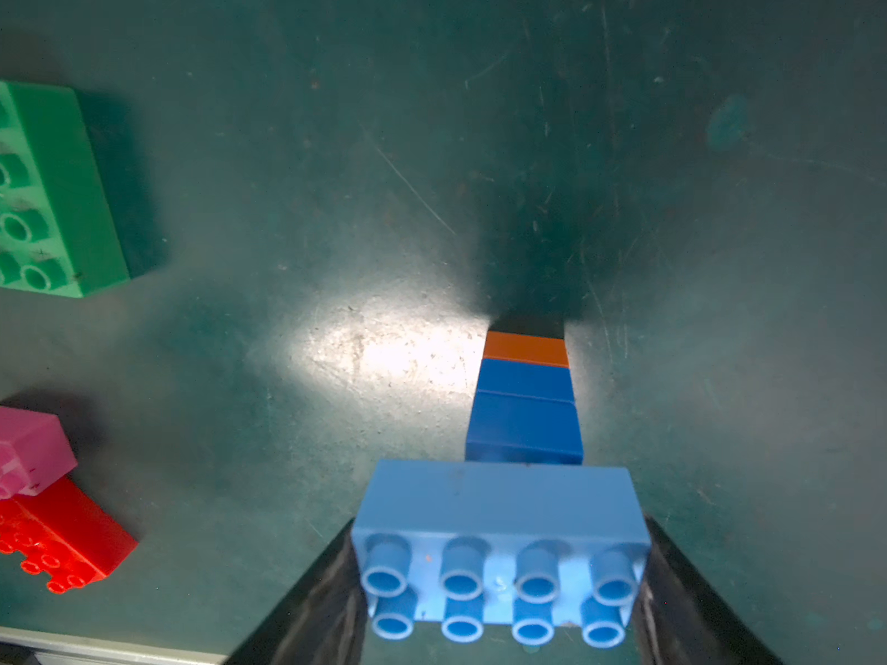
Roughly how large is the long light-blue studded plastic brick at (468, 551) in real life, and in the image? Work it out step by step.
Actual size: about 6.3 cm
Edge pixels: (354, 547), (645, 559)
Size in pixels = sqrt((645 - 354)^2 + (559 - 547)^2) = 291 px
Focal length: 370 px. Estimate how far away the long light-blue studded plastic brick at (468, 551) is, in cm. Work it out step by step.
Depth = focal length * actual size / size in pixels = 370 * 6.3 / 291 = 8.0 cm
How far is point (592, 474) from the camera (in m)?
0.093
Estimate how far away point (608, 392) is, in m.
0.160
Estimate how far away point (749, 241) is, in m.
0.131
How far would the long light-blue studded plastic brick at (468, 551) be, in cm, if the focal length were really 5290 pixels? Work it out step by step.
Depth = focal length * actual size / size in pixels = 5290 * 6.3 / 291 = 114.5 cm
